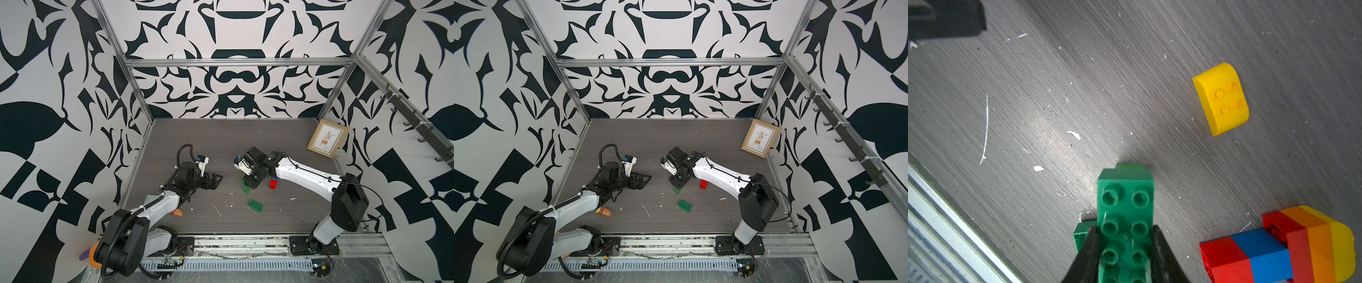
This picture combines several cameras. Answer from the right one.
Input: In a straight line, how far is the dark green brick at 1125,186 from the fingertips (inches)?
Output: It's 1.3 inches.
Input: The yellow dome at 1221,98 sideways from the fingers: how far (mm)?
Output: 84 millimeters right or so.
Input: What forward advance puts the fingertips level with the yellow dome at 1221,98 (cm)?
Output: Looks like 8.5 centimeters.
